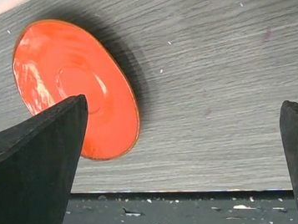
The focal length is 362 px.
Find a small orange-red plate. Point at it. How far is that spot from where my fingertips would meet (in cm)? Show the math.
Where the fingertips would meet: at (180, 109), depth ≈ 14.9 cm
Small orange-red plate: at (74, 85), depth ≈ 26.9 cm
Forward = object depth − fingertip depth = 26.9 − 14.9 = 12.0 cm
Right of the fingertips ≈ -8.2 cm
Down from the fingertips ≈ -0.4 cm
Straight-line distance = √(forward² + right² + down²) = √(12.0² + (-8.2)² + (-0.4)²) = 14.5 cm
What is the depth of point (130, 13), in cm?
24.0
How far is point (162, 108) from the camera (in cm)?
26.7
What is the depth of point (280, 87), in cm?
21.8
